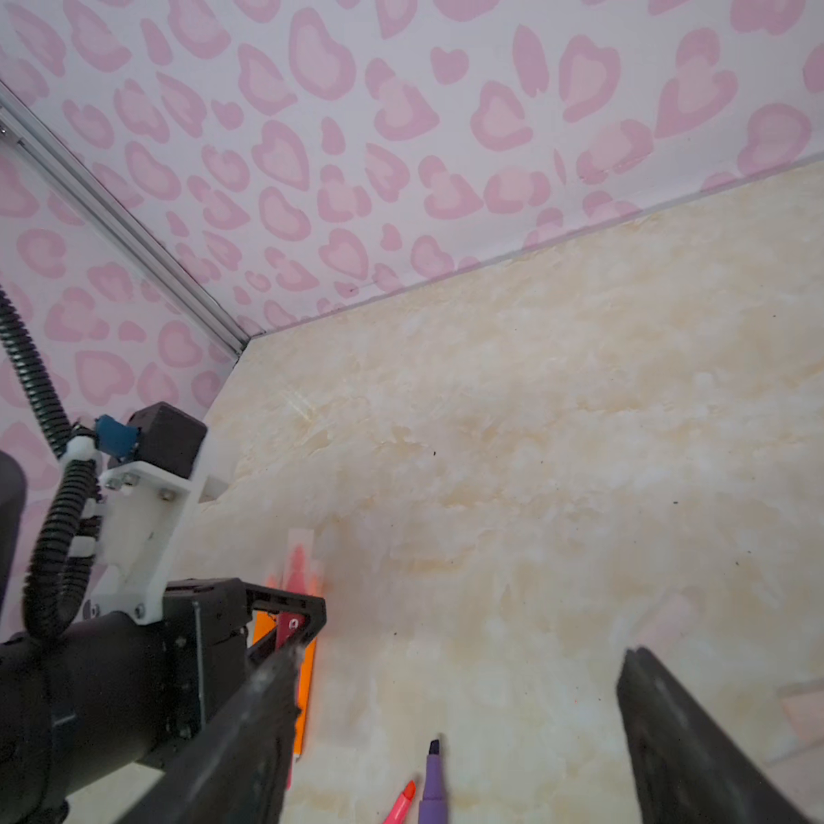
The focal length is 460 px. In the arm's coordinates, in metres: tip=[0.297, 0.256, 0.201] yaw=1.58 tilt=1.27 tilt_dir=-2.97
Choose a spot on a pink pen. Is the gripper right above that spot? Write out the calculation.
Pink pen: pixel (410, 791)
Going straight down, the gripper lands at: (642, 791)
Error right in the image ≈ -0.126 m
Error up in the image ≈ 0.007 m
Image right, in the arm's axes = (cos(yaw), sin(yaw)) = (cos(1.58), sin(1.58)) = (-0.009, 1.000)
Image up, in the arm's axes = (-sin(yaw), cos(yaw)) = (-1.000, -0.009)
Move = error right × image right + error up × image up = -0.126 × (-0.009, 1.000) + 0.007 × (-1.000, -0.009) = (-0.006, -0.126) m
Goal = tip + move = (0.297, 0.256) + (-0.006, -0.126) = (0.291, 0.130) m
Length of the move = √((-0.006)² + (-0.126)²) = 0.126 m
Lined up (within 0.02 m)? 0.126 ≥ 0.02, so no
